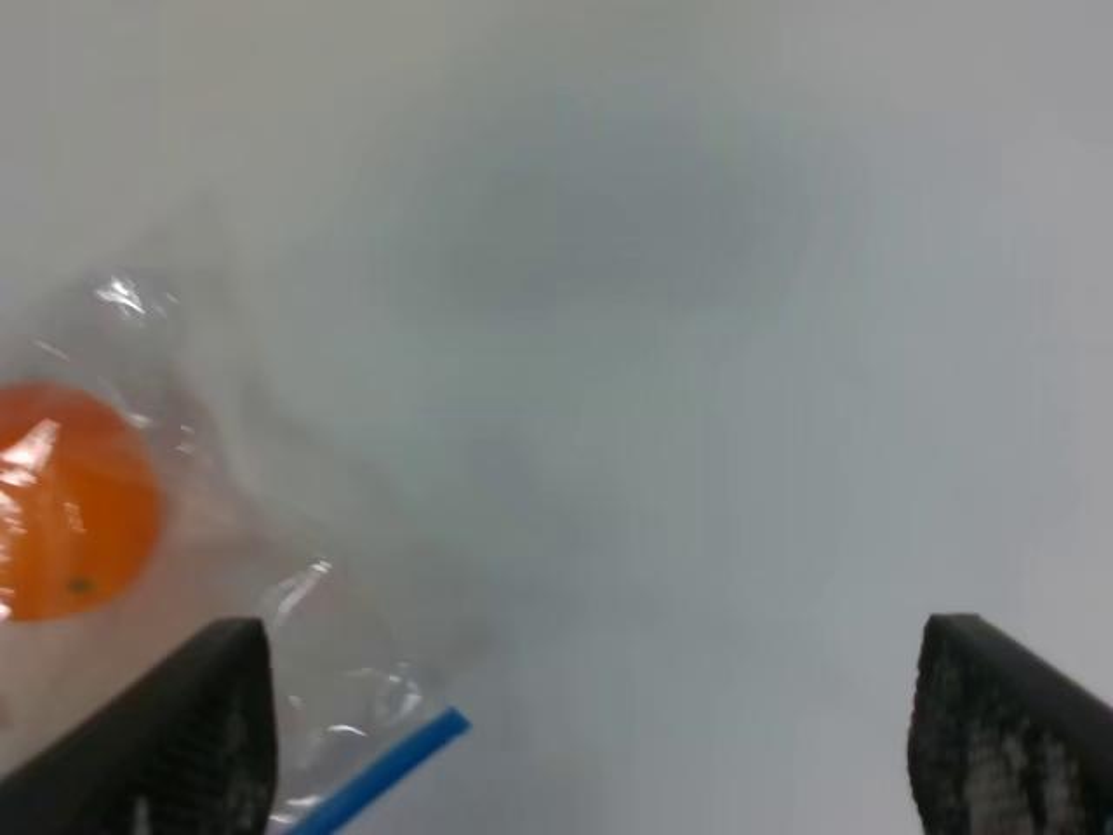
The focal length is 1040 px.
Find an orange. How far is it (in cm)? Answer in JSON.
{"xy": [70, 501], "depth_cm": 33.5}
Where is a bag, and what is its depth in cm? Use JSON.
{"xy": [246, 557], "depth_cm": 35.9}
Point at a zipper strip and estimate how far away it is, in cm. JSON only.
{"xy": [392, 766], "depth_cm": 32.5}
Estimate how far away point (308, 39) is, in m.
0.441
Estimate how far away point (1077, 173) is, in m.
0.370
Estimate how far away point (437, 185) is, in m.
0.405
